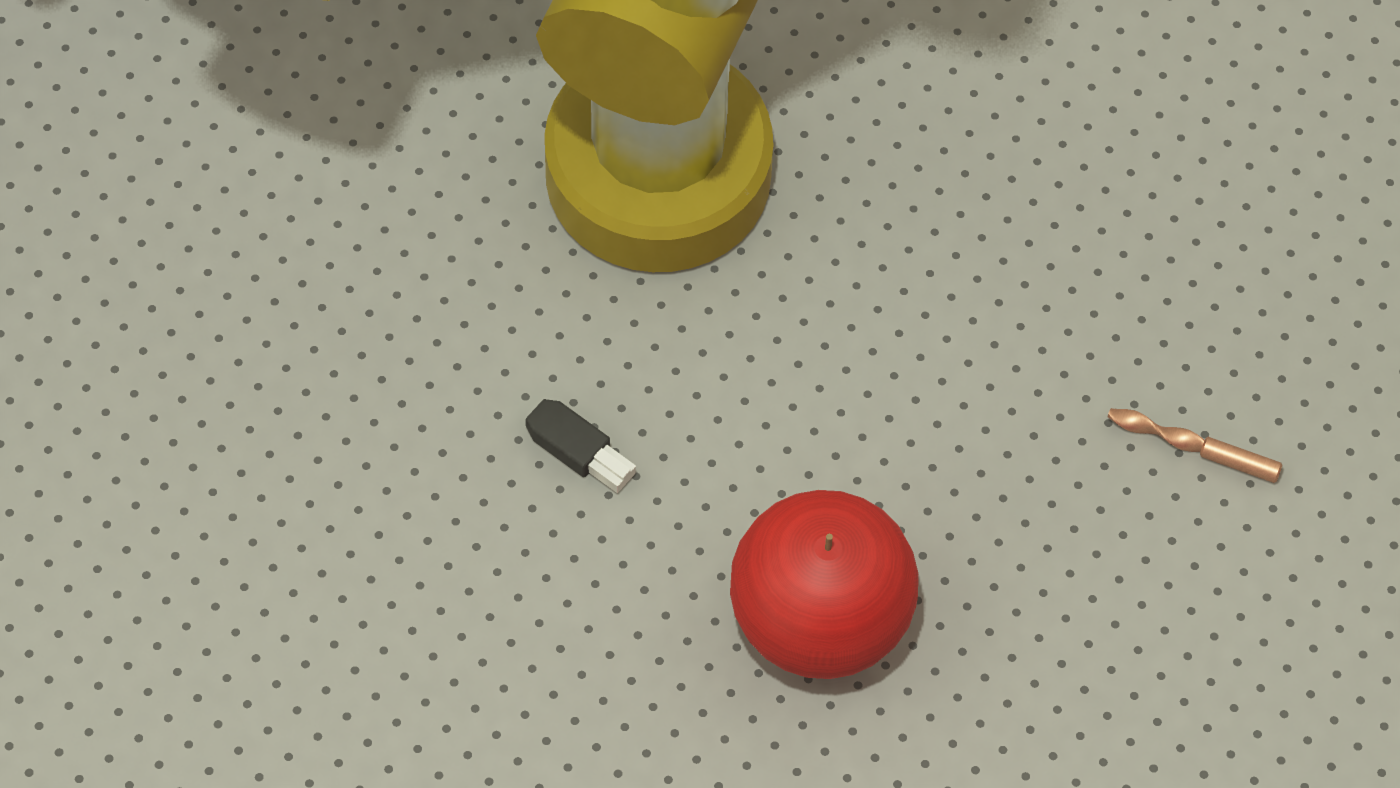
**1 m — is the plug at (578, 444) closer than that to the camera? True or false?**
False

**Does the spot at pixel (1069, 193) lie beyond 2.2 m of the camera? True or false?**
False

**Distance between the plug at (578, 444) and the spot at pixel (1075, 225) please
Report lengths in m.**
0.23

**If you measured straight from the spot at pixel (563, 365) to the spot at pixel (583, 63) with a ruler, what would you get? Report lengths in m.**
0.15

